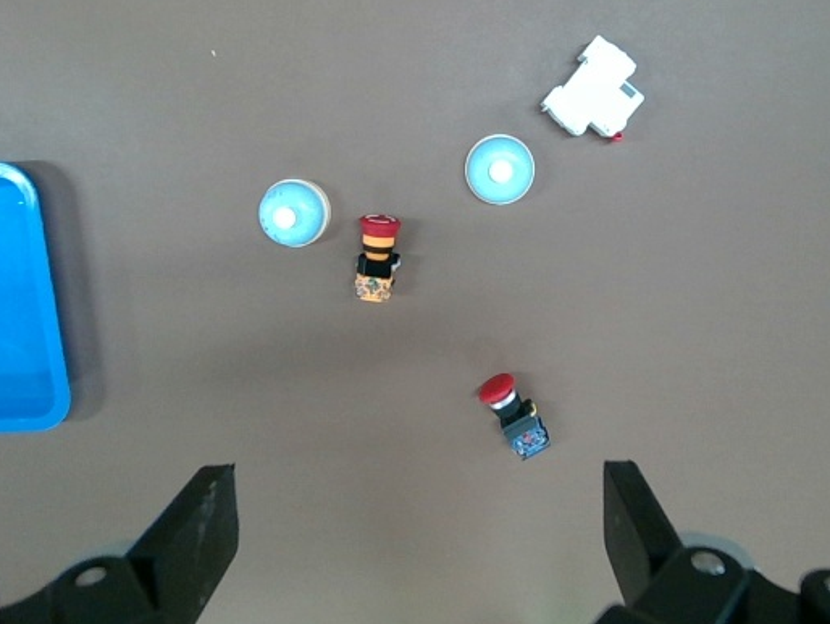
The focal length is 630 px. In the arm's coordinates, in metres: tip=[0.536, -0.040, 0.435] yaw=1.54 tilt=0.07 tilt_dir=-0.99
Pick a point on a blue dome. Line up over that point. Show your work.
Blue dome: at (293, 207)
Going straight down, the gripper lands at: (470, 238)
Gap right in the picture: about -0.155 m
Gap up in the picture: about 0.035 m
Picture right, in the arm's axes = (cos(yaw), sin(yaw)) = (cos(1.54), sin(1.54)) = (0.031, 1.000)
Picture up, in the arm's axes = (-sin(yaw), cos(yaw)) = (-1.000, 0.031)
Move = gap right * picture right + gap up * picture up = -0.155 * (0.031, 1.000) + 0.035 * (-1.000, 0.031) = (-0.040, -0.154) m
Goal = tip + move = (0.536, -0.040) + (-0.040, -0.154) = (0.496, -0.194) m
Distance to move = sqrt((-0.040)^2 + (-0.154)^2) = 0.159 m
Lined up to begin with (within 0.02 m)? 0.159 >= 0.02, so no
